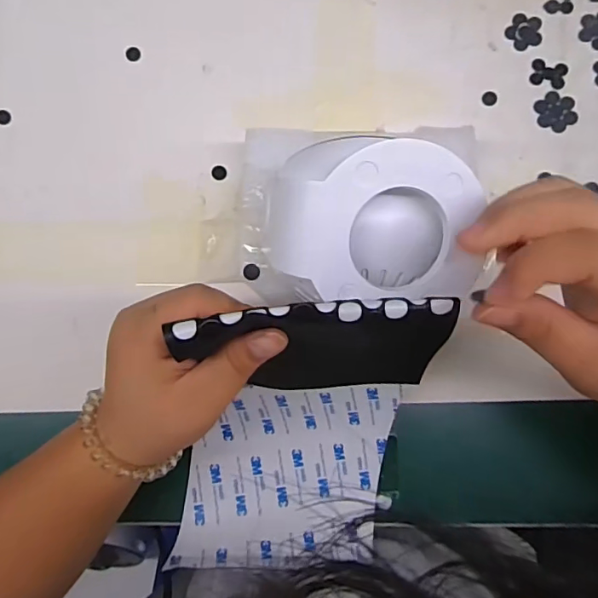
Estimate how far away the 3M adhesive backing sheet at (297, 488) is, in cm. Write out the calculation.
Endpoints: (165, 569), (400, 387)
True size ≈ 18.9 cm
Apparent size = √((400 − 165)² + (569 − 387)²) = 297 px
Focal length ≈ 500 px
Depth = focal length × true size ÷ apparent size = 500 × 18.9 ÷ 297 = 31.8 cm
